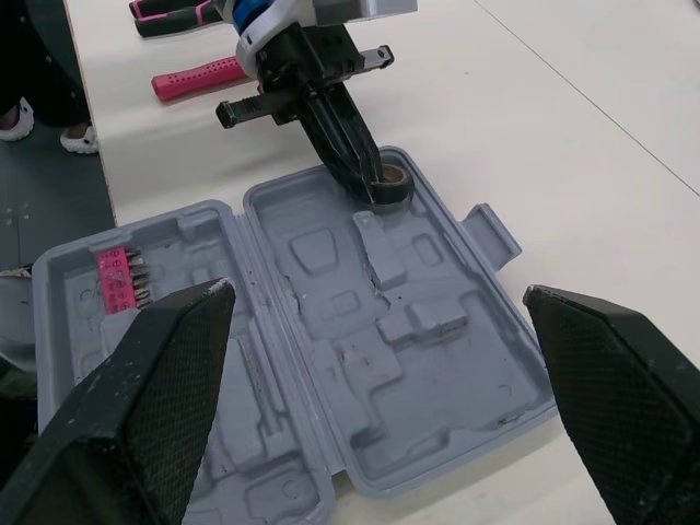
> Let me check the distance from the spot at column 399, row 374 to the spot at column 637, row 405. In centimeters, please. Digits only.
16.8
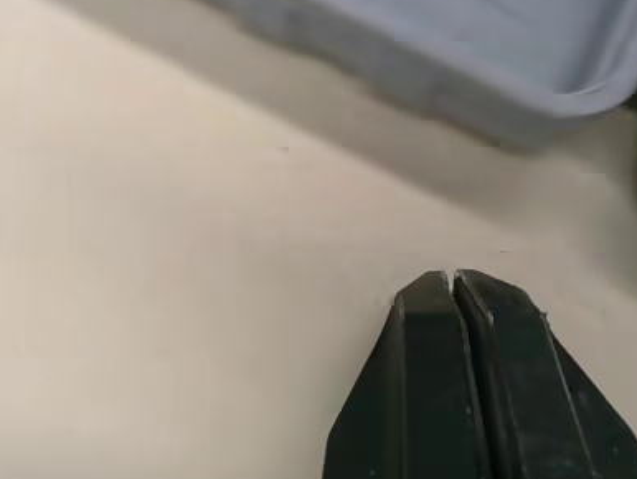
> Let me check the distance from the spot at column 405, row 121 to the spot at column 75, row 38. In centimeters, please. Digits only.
5.7
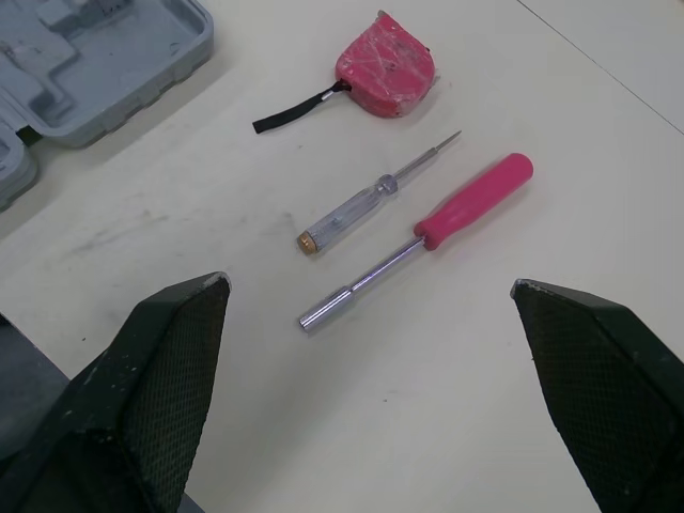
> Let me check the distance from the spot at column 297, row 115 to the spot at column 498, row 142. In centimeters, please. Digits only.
13.6
